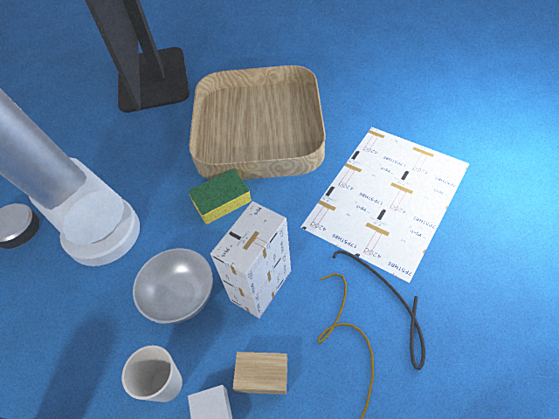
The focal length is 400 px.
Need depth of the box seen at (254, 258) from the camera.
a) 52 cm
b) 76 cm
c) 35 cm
a
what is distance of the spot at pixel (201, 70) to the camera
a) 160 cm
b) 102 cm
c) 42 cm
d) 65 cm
b
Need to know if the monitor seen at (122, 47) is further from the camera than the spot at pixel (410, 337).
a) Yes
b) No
a
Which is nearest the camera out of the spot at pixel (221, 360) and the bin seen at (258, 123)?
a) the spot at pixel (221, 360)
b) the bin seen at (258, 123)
a
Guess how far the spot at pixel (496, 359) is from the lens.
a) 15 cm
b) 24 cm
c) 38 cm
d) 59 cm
d
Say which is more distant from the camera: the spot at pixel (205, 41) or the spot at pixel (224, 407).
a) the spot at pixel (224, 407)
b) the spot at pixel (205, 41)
b
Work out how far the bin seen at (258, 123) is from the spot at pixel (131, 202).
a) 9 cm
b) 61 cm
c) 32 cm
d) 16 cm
c
